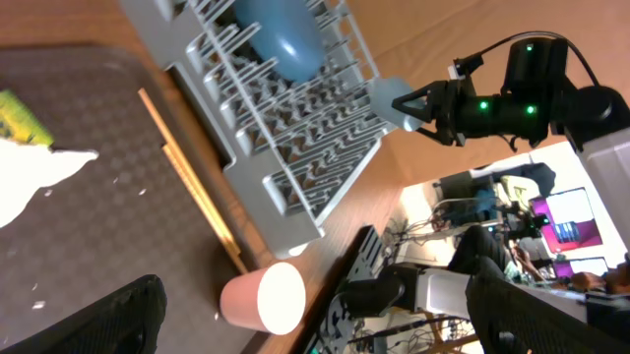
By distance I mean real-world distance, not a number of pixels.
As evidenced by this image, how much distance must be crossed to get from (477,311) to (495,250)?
6.618ft

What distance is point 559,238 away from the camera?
95.64 inches

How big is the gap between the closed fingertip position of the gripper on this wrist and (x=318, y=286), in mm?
485

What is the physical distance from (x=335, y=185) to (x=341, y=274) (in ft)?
0.64

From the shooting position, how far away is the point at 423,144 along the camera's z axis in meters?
0.96

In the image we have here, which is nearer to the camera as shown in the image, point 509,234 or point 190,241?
point 190,241

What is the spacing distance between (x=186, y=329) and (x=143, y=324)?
1.034ft

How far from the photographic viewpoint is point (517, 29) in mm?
745

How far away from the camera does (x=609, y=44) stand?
2.287 feet

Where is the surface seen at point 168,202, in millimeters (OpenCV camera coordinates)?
(-176, 29, 378)

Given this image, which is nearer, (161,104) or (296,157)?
(161,104)

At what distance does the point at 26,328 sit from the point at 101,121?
202mm

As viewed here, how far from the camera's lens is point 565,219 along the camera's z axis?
239.8 cm

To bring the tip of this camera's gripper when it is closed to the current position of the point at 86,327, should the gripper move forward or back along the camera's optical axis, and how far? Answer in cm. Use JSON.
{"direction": "back", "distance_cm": 3.1}

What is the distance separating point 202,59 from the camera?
0.40 metres

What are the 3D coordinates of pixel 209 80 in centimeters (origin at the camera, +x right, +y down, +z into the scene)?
(-13.6, -12.3, 40.1)

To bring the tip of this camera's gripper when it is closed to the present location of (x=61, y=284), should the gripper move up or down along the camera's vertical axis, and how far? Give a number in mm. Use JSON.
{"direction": "down", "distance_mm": 61}

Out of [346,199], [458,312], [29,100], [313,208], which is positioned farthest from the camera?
[346,199]

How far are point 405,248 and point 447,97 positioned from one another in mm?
2423

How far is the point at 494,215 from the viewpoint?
105.29 inches

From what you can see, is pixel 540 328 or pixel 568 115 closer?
pixel 540 328

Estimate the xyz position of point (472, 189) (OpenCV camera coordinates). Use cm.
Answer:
(171.5, 13.2, 353.8)

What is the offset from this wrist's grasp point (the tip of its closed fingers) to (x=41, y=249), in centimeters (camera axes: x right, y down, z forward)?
(-23.8, 2.9, 17.9)

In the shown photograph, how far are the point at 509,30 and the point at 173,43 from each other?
75.0 cm

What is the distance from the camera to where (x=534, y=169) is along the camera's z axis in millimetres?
3366

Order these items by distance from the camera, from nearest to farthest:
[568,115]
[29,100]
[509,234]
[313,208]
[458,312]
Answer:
1. [29,100]
2. [568,115]
3. [458,312]
4. [313,208]
5. [509,234]

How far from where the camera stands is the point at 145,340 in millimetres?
85
